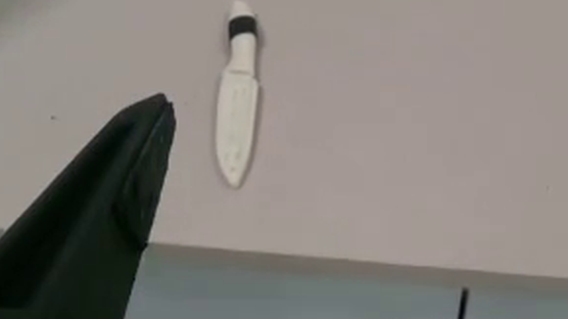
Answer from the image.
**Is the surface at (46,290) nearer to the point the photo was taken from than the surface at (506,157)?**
yes

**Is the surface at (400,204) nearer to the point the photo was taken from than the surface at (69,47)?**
yes

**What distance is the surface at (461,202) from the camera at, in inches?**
14.1 in

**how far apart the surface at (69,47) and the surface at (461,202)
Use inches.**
12.8 in

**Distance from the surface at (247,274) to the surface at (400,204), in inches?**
3.9 in

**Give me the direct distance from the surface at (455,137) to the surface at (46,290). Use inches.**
13.6 in

